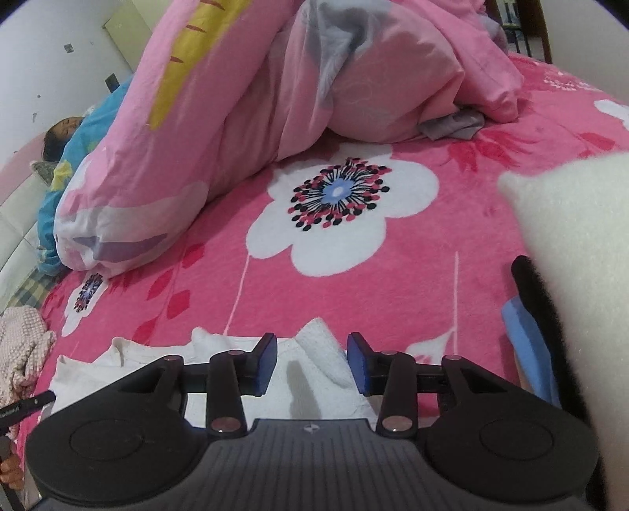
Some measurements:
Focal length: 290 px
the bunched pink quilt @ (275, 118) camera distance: 14.4 inches
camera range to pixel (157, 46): 9.7 inches
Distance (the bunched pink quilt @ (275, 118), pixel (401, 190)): 8.2 inches
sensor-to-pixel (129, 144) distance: 10.8 inches
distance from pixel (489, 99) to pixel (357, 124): 7.0 inches
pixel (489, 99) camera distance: 10.7 inches
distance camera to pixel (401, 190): 11.3 inches
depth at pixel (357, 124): 13.2 inches
